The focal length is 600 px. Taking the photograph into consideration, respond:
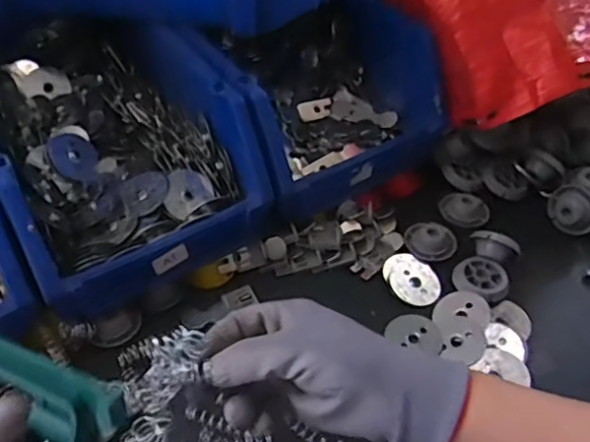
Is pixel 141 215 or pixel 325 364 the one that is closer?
pixel 325 364

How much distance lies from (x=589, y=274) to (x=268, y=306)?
33.8cm

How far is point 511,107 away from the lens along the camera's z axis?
54.8cm

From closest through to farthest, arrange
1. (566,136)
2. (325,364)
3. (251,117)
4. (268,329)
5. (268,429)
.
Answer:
(325,364)
(268,329)
(268,429)
(251,117)
(566,136)

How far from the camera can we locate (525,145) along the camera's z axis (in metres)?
0.612

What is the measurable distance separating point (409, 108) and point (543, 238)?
0.604 feet

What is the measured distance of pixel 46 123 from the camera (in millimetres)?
603

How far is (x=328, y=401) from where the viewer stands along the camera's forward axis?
0.336m

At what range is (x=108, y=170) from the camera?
565mm

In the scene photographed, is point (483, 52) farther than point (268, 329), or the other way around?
point (483, 52)

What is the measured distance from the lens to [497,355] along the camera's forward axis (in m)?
0.478

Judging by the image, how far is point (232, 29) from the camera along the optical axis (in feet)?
1.787

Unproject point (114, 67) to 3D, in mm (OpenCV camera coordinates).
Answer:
(-198, -168, 659)

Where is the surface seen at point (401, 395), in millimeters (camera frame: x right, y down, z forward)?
(59, 97, 333)

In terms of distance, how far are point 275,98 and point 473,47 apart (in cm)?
19.1

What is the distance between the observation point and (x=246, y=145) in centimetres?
49.1

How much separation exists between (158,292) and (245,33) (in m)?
0.244

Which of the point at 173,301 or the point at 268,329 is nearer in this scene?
the point at 268,329

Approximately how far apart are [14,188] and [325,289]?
0.893 ft

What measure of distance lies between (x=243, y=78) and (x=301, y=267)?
0.571ft

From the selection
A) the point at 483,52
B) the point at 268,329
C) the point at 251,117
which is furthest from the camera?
the point at 483,52

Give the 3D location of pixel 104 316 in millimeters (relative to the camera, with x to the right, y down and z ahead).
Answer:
(-156, 78, 487)

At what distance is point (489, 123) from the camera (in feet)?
1.825
